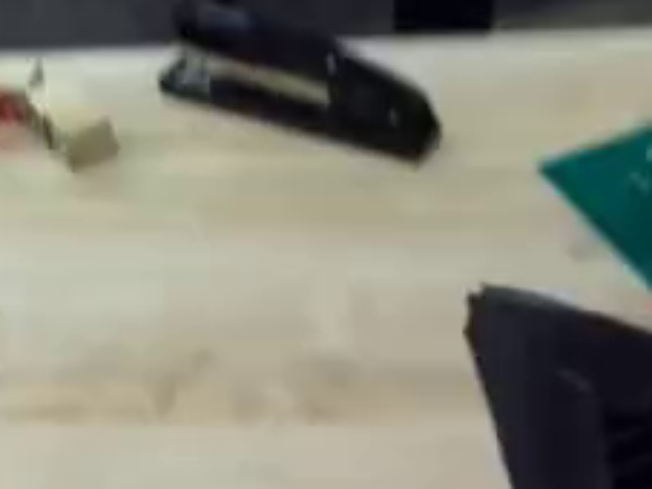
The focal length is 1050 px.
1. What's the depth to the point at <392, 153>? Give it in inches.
Around 24.6 in.
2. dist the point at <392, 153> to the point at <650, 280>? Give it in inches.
Just about 6.4 in.
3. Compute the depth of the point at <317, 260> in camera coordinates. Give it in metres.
Its depth is about 0.567 m.
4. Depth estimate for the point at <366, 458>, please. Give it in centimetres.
Close to 47.6 cm.
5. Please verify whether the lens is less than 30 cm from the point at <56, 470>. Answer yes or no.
no
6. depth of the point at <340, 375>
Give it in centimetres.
It's 51.0 cm away.
